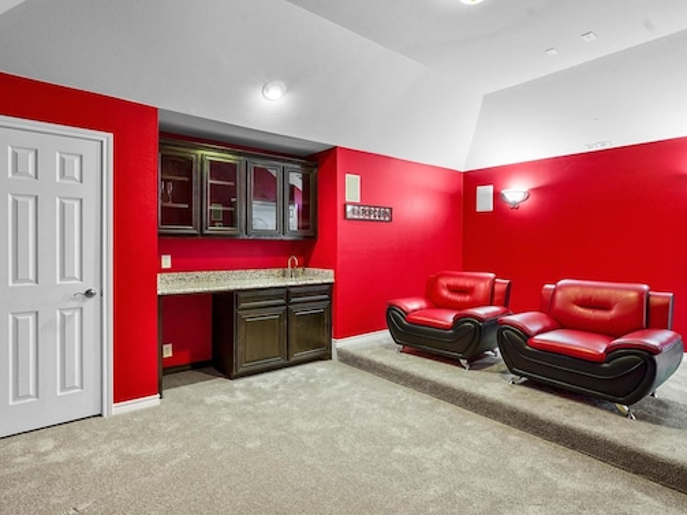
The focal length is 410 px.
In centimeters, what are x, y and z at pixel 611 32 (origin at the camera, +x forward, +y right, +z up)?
(320, 220, 185)

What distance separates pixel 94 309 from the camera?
324 centimetres

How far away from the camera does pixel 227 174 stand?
4246 millimetres

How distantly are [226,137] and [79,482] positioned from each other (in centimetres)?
316

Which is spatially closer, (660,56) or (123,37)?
(123,37)

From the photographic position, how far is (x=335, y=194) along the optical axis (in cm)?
472

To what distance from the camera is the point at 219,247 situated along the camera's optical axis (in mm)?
4618

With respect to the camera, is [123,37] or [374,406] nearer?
[123,37]

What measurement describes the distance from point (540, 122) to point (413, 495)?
4330 millimetres

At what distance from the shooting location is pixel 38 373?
306cm

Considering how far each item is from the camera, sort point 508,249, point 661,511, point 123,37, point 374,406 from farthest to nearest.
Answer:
point 508,249, point 374,406, point 123,37, point 661,511

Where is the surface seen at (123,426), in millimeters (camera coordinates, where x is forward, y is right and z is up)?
(3124, -1607, -1241)

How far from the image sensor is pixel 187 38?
3012mm

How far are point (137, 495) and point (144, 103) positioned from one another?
2.77 m

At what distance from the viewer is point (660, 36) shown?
10.7 feet

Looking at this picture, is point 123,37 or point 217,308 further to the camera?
point 217,308

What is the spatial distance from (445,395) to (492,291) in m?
1.37

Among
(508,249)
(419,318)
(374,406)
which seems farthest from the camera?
(508,249)

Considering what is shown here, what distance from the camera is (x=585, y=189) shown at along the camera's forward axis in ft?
16.1

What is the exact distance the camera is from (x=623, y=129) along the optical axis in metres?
4.34

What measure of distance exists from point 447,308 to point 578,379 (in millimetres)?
1722

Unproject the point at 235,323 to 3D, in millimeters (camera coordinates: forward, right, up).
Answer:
(4063, -1042, -636)

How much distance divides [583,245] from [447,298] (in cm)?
194
